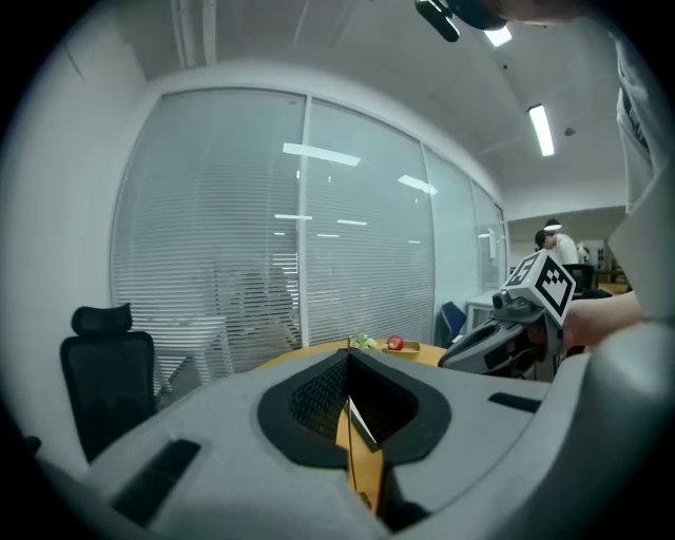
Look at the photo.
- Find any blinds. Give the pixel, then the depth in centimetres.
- 231,243, 66 centimetres
